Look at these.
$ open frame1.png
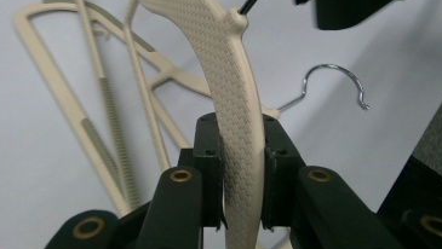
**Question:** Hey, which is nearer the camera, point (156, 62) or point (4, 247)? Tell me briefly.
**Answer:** Point (4, 247) is nearer the lens.

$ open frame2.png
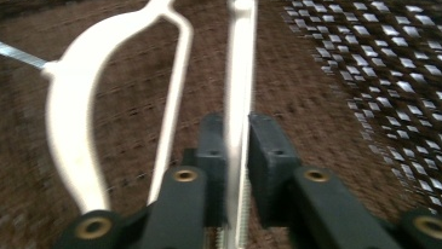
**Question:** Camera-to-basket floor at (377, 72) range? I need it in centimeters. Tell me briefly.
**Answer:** Maybe 19.9 cm.

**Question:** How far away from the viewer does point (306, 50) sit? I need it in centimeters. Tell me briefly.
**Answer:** Point (306, 50) sits about 24.9 cm away.

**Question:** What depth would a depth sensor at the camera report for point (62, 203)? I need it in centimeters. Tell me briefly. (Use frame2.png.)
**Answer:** Its depth is about 17.8 cm.

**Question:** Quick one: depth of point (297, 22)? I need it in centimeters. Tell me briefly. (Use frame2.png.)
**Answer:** Its depth is about 25.5 cm.

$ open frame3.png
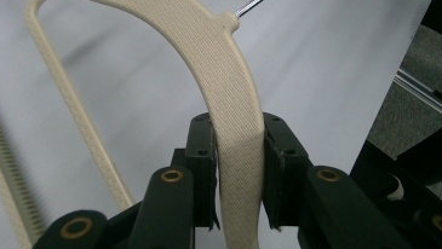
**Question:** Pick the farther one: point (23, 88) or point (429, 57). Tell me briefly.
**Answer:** It's point (429, 57).

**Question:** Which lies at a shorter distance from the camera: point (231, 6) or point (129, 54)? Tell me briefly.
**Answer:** The closer one is point (129, 54).

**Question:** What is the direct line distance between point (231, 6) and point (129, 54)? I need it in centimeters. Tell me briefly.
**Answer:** Roughly 8.6 cm in a straight line.

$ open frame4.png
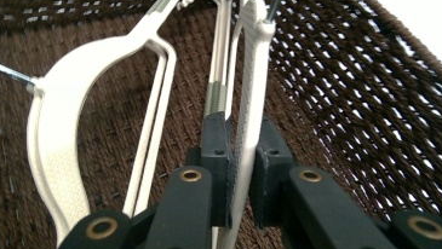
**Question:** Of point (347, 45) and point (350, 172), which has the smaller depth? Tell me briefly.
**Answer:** Point (347, 45) is nearer.

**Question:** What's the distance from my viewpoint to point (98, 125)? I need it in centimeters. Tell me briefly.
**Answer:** Approximately 21.2 cm.

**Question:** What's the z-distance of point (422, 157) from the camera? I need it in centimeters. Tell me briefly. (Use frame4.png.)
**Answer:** It's about 17.9 cm away.

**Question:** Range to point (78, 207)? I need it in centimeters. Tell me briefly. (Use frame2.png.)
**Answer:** The camera is 17.9 cm from point (78, 207).

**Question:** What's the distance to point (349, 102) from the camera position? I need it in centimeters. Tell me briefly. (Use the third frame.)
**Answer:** 18.3 cm, roughly.

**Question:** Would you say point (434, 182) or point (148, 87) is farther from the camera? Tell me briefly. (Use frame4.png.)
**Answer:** Point (148, 87).

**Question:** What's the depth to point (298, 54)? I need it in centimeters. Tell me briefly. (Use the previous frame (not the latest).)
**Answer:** Approximately 18.9 cm.

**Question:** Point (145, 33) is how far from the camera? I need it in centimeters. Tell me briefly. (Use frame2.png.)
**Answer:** Maybe 23.6 cm.

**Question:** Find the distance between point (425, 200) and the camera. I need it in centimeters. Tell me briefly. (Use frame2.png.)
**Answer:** Somewhere near 20.5 cm.

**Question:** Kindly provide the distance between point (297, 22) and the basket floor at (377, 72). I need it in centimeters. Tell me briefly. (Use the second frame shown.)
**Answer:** Straight line: 9.2 cm.

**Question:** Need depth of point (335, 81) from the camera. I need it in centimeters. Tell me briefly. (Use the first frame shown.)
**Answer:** Around 21.7 cm.

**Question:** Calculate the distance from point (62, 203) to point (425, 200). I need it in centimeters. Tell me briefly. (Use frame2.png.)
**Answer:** That's roughly 26.6 cm.

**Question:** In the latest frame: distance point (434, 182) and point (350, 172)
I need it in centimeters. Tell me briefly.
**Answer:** About 6.4 cm apart.

